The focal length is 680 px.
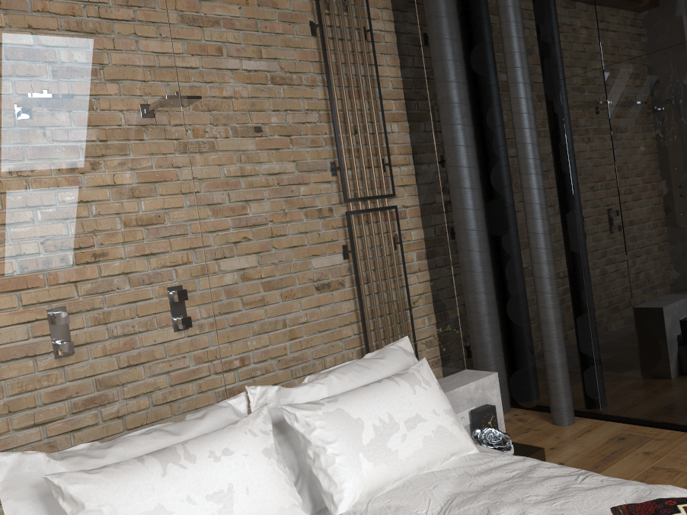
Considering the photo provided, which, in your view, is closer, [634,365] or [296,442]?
[296,442]

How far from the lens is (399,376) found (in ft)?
8.66

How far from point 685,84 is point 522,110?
844 mm

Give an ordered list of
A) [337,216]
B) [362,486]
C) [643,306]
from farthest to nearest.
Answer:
[643,306]
[337,216]
[362,486]

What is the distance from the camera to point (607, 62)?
3677 millimetres

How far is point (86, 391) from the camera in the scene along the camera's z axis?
2.36 m

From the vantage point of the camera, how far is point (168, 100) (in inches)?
103

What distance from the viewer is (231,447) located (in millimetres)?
2096

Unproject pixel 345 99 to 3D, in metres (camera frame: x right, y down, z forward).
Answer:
(0.01, -0.74, 3.16)

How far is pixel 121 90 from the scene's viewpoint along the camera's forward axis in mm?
2494

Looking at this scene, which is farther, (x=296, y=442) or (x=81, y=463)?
(x=296, y=442)

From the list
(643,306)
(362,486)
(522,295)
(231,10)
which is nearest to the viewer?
(362,486)

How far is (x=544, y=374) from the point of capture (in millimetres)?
4274

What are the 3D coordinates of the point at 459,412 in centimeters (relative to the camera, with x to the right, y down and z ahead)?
(56, 74, 323)

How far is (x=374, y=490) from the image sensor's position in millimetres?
2307

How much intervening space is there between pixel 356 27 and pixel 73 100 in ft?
4.68

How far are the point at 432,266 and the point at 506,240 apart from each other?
1.09 metres

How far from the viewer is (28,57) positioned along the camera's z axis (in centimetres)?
230

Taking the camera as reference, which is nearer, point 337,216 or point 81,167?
point 81,167

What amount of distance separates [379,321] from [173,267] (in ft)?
3.52

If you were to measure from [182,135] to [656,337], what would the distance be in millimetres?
2714

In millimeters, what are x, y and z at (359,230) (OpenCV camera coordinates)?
(77, -127, 3175)

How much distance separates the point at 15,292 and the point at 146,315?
0.45 m
